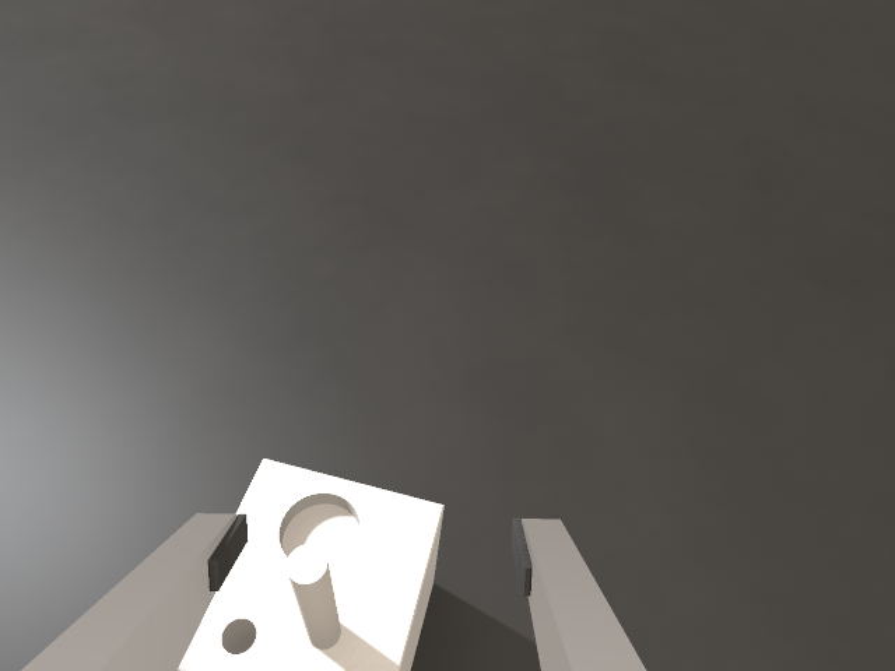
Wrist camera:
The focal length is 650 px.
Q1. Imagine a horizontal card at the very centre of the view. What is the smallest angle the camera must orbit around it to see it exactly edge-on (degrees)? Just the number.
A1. 49

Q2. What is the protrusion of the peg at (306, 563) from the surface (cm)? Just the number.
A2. 5.1

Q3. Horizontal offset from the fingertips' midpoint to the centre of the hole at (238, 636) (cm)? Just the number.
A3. 4.1

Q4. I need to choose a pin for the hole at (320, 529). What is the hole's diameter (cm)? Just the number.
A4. 2.5

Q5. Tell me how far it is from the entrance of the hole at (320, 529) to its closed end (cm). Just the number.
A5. 0.8

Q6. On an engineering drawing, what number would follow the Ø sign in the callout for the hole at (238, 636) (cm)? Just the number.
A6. 1.0

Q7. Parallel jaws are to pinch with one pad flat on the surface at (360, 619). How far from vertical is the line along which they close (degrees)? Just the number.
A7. 0

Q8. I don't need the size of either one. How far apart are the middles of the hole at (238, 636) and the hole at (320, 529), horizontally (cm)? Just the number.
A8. 3.7

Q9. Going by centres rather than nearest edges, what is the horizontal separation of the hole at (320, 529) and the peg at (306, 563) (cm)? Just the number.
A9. 3.1

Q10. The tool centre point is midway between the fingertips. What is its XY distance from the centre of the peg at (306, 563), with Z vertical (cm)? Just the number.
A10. 1.9

